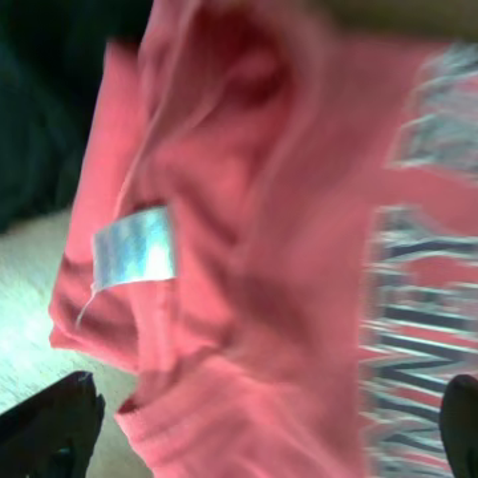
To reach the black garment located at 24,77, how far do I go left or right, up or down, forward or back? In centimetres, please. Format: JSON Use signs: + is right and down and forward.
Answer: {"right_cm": -12.6, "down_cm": -5.5, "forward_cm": 16.0}
